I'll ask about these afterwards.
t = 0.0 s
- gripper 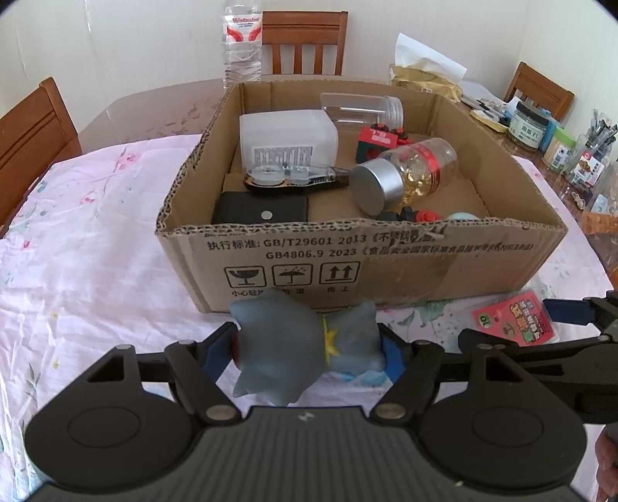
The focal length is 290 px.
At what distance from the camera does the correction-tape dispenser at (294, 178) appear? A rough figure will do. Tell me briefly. The camera is 8 inches from the correction-tape dispenser at (294, 178).
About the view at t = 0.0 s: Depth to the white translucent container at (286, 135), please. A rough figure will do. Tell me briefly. Approximately 9 inches.
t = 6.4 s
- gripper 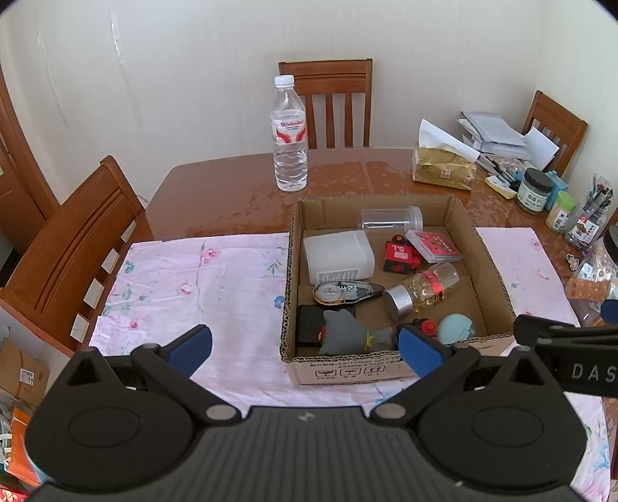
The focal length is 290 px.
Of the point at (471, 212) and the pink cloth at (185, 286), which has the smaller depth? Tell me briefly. It's the pink cloth at (185, 286).
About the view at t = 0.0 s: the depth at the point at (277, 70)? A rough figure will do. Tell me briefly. The point at (277, 70) sits about 38 inches away.
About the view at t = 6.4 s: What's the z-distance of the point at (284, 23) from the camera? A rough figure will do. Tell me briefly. It's roughly 34 inches from the lens.
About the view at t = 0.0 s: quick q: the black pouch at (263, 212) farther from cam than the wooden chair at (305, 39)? no
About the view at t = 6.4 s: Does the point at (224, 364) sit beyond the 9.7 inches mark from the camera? yes
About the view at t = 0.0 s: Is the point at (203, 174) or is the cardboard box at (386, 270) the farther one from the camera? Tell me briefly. Farther: the point at (203, 174)
